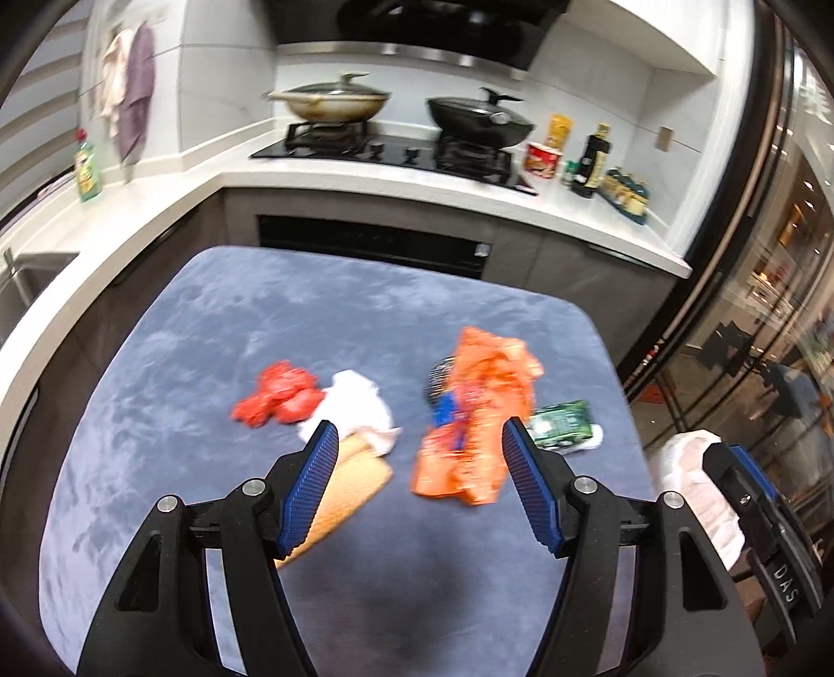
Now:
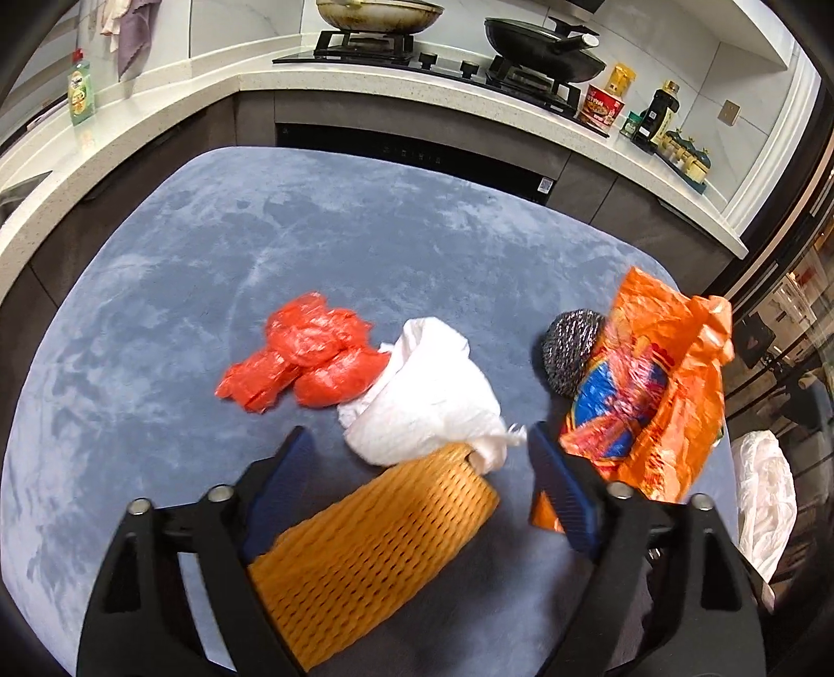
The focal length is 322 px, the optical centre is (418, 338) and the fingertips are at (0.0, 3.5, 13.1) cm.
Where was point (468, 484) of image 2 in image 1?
[367, 461]
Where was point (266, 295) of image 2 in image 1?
[257, 361]
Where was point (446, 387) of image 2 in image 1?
[349, 406]
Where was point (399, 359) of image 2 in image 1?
[332, 395]
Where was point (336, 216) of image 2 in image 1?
[300, 307]
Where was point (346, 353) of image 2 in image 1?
[302, 392]
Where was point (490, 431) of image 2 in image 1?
[374, 430]
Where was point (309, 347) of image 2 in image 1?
[281, 388]
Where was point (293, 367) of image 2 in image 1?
[273, 400]
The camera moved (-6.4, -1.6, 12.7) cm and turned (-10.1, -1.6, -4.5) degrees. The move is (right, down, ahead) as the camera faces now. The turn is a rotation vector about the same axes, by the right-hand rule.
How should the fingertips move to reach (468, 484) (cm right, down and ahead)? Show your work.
In image 1: (367, 461)
Lens distortion: too large to triangulate
Depth ≈ 13.9 cm
Right of the camera ≈ 2.4 cm
Down from the camera ≈ 6.9 cm
Offset = (right, down, depth) − fingertips = (2.4, 6.9, 13.9) − (0.0, 3.5, 13.1) = (2.4, 3.4, 0.8) cm
Between the fingers? no
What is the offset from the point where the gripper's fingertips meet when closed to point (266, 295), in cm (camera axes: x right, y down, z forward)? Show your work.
In image 1: (257, 361)
Lens distortion: small
Without the rotation = (257, 361) rotated by (10.1, 1.6, 4.5) degrees = (268, 292)
Disparity in y = 292 − 295 = -3 px, too small to triangulate
Depth ≈ 19.4 cm
Right of the camera ≈ -10.0 cm
Down from the camera ≈ -2.8 cm
Offset = (right, down, depth) − fingertips = (-10.0, -2.8, 19.4) − (0.0, 3.5, 13.1) = (-10.0, -6.3, 6.3) cm
Between the fingers? no
